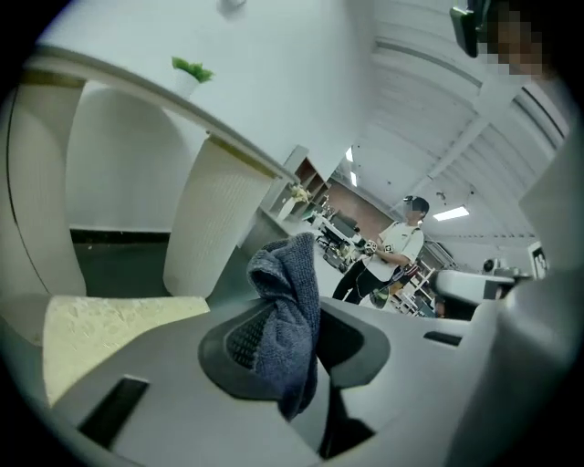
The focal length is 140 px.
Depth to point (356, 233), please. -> I'd estimate 139.8 inches.
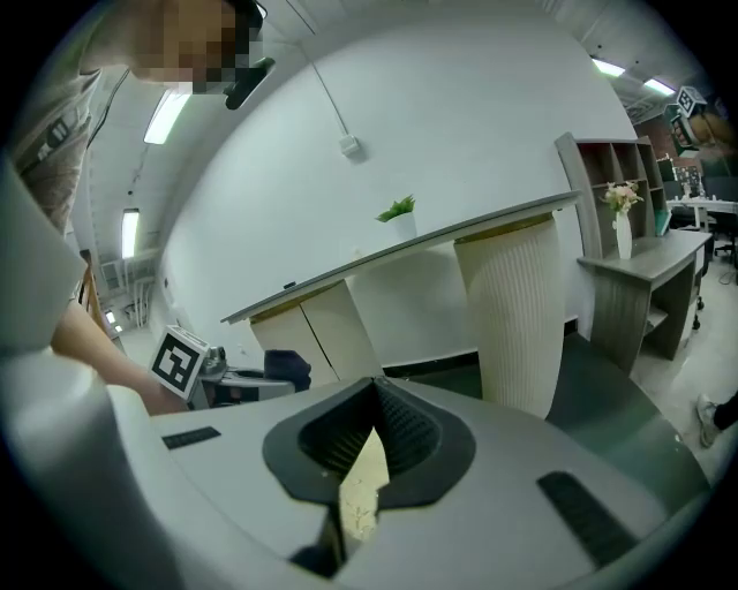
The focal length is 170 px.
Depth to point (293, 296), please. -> I'd estimate 15.5 inches.
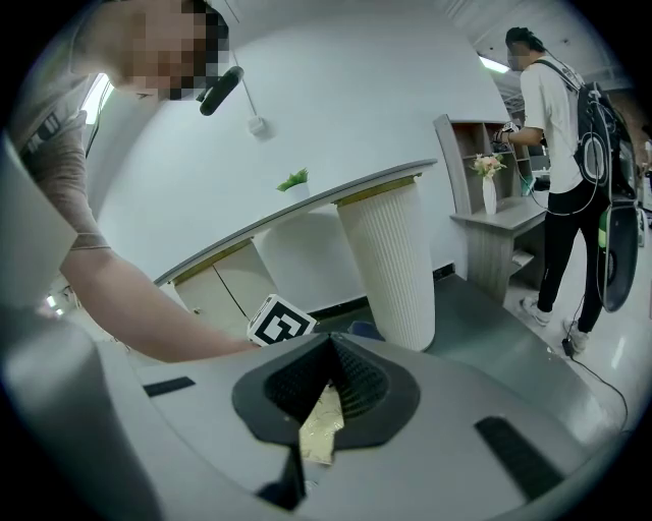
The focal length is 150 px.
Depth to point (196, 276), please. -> I'd estimate 16.5 inches.
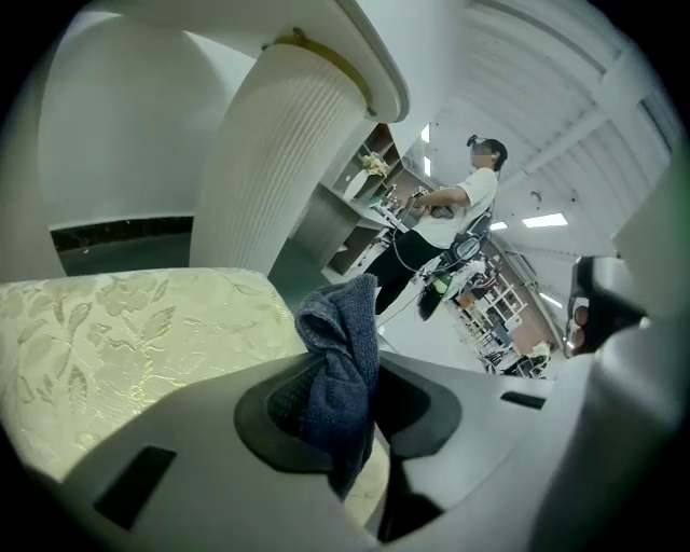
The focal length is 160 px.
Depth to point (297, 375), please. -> I'd estimate 2.7 inches.
